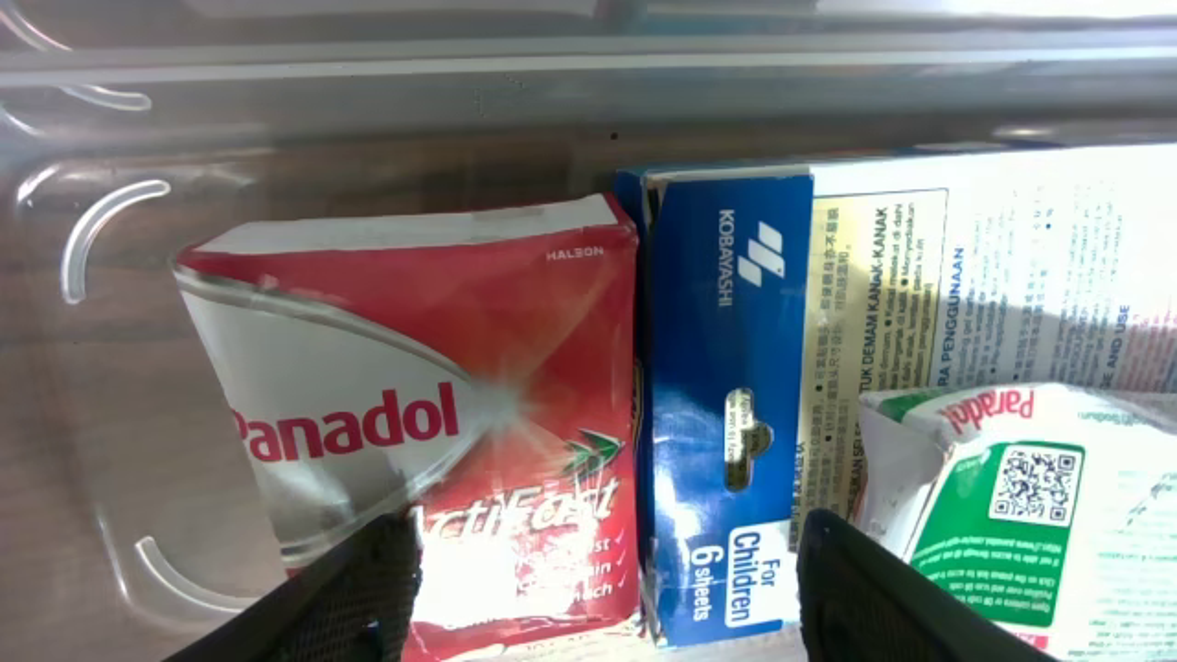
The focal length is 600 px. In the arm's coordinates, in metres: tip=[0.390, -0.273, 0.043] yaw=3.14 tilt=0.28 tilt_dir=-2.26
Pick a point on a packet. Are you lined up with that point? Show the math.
Packet: at (418, 337)
Where the gripper would land: (551, 420)
Gap right in the picture ≈ -0.026 m
Gap up in the picture ≈ 0.031 m
Picture right, in the arm's axes = (cos(yaw), sin(yaw)) = (cos(3.14), sin(3.14)) = (-1.000, 0.002)
Picture up, in the arm's axes = (-sin(yaw), cos(yaw)) = (-0.002, -1.000)
Move = gap right × picture right + gap up × picture up = -0.026 × (-1.000, 0.002) + 0.031 × (-0.002, -1.000) = (0.026, -0.031) m
Target = tip + move = (0.390, -0.273) + (0.026, -0.031) = (0.416, -0.304) m
Length of the move = √(0.026² + (-0.031)²) = 0.040 m
Lined up (within 0.02 m)? 0.040 ≥ 0.02, so no
